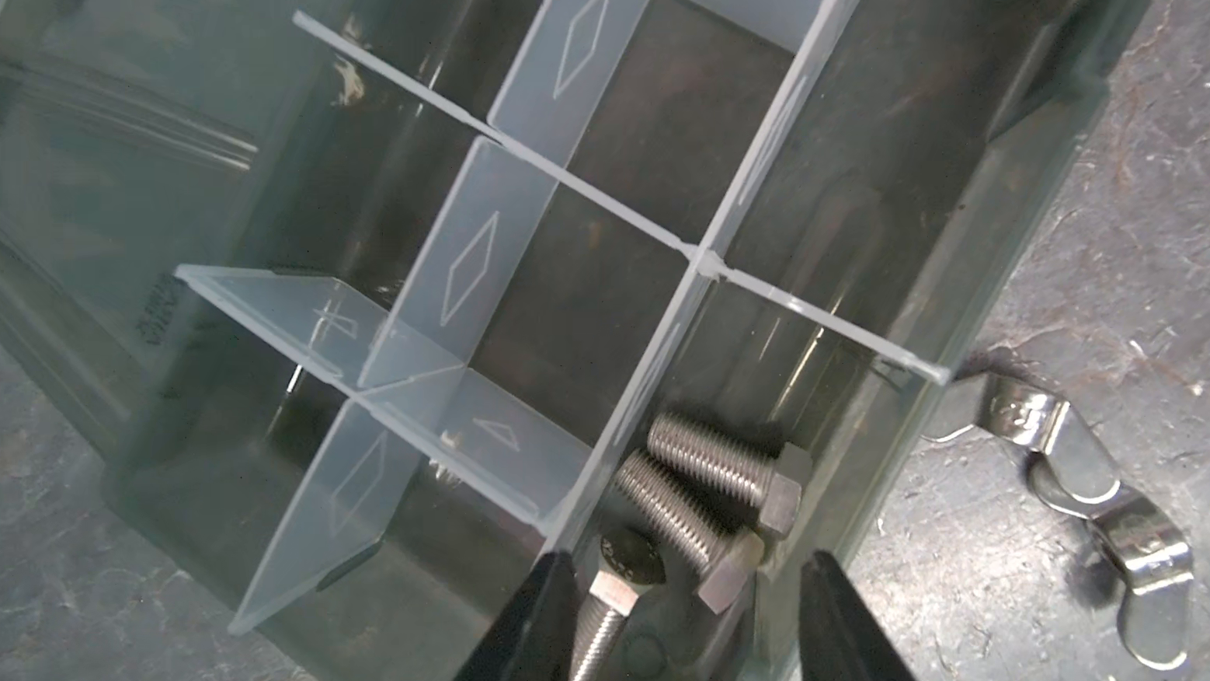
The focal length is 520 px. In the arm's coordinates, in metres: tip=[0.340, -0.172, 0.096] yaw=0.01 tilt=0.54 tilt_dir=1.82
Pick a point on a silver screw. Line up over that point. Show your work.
Silver screw: pixel (633, 574)
Spot straight below the gripper: (708, 478)
Offset right in the picture ≈ -0.023 m
Offset up in the picture ≈ -0.027 m
Picture right, in the arm's axes = (cos(yaw), sin(yaw)) = (cos(0.01), sin(0.01)) = (1.000, 0.010)
Picture up, in the arm's axes = (-sin(yaw), cos(yaw)) = (-0.010, 1.000)
Move = offset right × picture right + offset up × picture up = -0.023 × (1.000, 0.010) + (-0.027) × (-0.010, 1.000) = (-0.023, -0.027) m
New position = tip + move = (0.340, -0.172) + (-0.023, -0.027) = (0.317, -0.199) m
Distance to move = √((-0.023)² + (-0.027)²) = 0.035 m
Lined up to begin with (within 0.02 m)? 0.035 ≥ 0.02, so no
